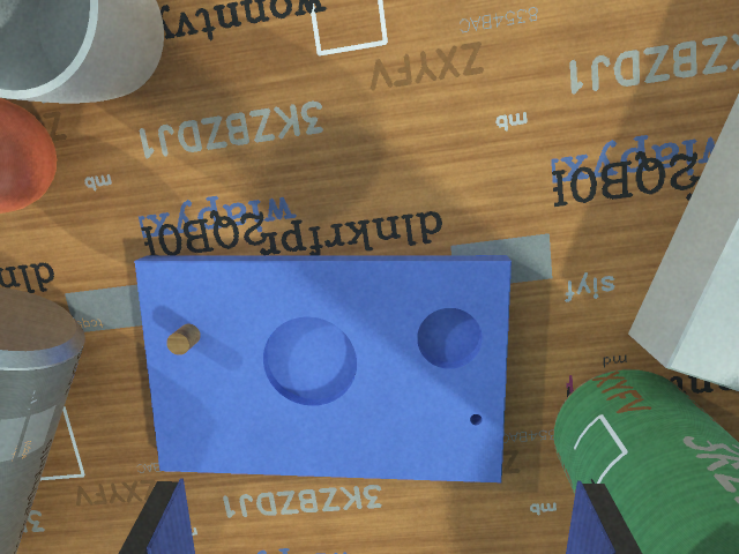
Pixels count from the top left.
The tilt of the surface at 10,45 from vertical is 6 degrees.
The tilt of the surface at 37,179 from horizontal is 83 degrees.
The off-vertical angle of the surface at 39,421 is 14 degrees.
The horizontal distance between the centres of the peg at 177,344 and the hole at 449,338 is 9.8 cm.
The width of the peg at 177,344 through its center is 0.8 cm.
